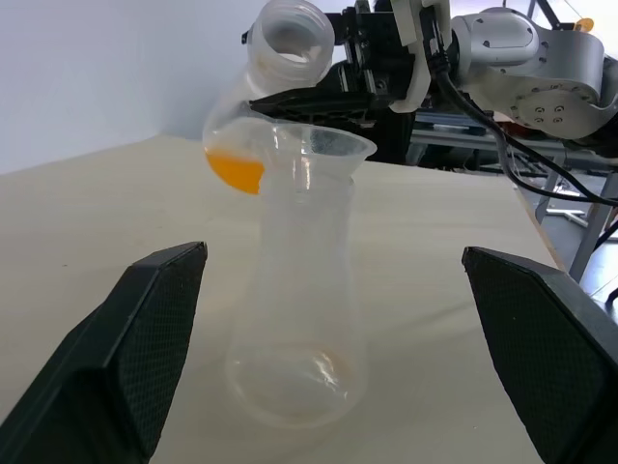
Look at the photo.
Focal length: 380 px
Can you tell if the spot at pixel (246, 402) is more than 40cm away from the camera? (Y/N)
N.
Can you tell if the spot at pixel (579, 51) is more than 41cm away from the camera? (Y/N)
N.
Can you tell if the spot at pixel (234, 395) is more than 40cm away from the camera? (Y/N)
N.
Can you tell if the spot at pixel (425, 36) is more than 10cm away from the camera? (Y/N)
Y.
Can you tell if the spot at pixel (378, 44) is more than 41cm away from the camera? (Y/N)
N.
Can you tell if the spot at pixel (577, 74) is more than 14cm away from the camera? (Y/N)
Y.
